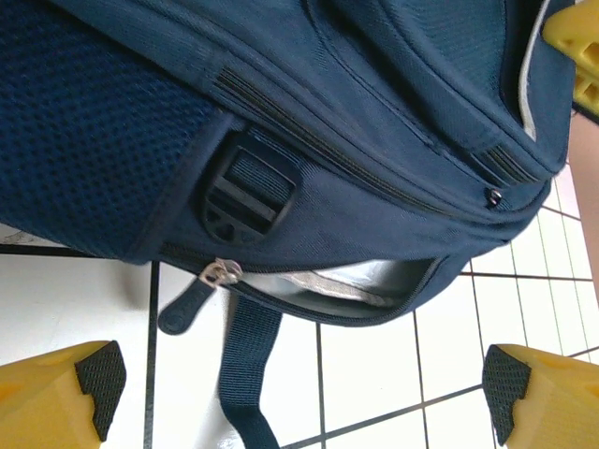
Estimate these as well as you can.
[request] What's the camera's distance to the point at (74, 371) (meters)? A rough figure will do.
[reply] 0.08 meters
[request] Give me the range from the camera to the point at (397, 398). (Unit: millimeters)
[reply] 259 millimeters
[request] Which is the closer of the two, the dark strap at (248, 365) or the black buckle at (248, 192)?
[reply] The black buckle
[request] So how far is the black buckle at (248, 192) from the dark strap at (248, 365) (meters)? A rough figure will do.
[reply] 0.12 meters
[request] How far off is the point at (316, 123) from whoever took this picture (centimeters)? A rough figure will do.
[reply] 10 centimeters
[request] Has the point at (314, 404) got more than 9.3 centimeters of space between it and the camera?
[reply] Yes
